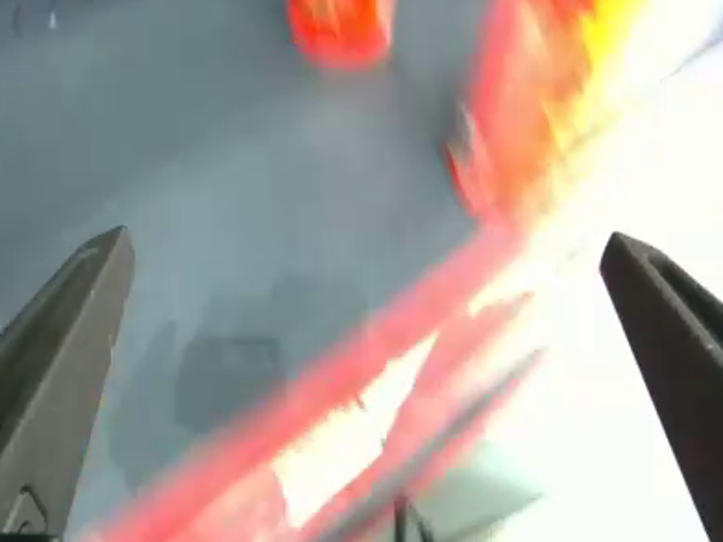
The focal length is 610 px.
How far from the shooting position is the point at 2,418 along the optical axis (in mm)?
78

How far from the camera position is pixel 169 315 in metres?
0.28

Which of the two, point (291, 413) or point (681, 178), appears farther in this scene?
point (681, 178)

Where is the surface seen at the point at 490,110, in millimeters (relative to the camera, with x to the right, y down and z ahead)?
(63, -78, 298)

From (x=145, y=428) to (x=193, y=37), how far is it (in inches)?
9.68

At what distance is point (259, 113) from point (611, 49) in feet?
0.62

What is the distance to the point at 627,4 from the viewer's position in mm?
223

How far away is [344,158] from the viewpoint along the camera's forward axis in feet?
1.09

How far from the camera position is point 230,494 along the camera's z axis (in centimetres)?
25.3

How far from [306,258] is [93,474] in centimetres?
13.7

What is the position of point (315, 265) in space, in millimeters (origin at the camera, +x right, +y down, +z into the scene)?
(-23, -2, 298)

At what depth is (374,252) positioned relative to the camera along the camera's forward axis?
0.30 m

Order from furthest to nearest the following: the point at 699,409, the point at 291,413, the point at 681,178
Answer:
the point at 681,178
the point at 291,413
the point at 699,409

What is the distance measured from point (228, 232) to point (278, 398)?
0.09 metres

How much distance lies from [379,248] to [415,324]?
0.04 meters

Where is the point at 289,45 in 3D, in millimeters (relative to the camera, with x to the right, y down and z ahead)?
(-45, -140, 373)

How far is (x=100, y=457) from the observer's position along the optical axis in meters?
0.25

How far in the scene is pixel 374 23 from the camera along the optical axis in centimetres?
36.3

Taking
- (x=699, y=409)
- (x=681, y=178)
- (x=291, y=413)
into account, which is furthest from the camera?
(x=681, y=178)

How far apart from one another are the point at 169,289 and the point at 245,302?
38 millimetres

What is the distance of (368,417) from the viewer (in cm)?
28.2

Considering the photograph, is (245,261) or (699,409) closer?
(699,409)

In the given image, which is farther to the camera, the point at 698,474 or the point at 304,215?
the point at 304,215
